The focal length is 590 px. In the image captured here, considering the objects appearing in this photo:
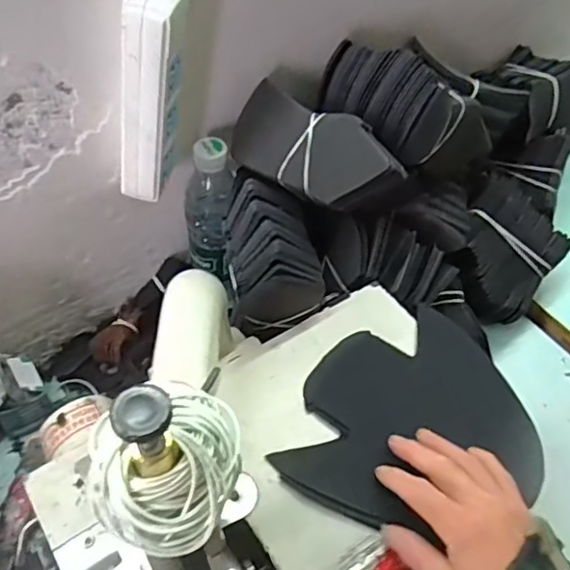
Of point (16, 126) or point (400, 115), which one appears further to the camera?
point (400, 115)

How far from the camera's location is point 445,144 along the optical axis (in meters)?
0.580

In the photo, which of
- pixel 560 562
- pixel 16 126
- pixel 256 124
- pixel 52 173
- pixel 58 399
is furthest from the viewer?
pixel 58 399

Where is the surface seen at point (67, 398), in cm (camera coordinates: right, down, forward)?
(-23.2, 12.1, 62.3)

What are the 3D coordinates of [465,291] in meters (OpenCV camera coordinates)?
(0.201, 0.008, 0.652)

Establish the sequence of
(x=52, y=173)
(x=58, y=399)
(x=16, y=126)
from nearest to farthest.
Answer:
(x=16, y=126) → (x=52, y=173) → (x=58, y=399)

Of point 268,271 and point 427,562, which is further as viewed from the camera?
point 268,271

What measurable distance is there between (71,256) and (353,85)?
318mm

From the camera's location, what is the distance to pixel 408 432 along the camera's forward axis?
0.452 meters

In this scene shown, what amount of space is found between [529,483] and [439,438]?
7.0cm

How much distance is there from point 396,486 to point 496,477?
70 mm

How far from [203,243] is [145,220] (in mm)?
64

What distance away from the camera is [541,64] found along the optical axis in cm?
76.4

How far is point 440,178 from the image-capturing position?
0.617 meters

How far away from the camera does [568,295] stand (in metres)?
0.739

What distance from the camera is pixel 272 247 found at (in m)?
0.491

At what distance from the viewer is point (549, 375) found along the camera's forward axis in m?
0.673

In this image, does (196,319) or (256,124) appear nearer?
(196,319)

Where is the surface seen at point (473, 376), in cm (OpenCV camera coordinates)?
(15.6, 7.6, 48.5)

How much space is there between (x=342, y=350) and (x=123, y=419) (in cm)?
31.3

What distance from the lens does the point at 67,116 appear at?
0.470m

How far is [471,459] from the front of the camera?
420mm

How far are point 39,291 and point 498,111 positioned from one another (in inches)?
20.53
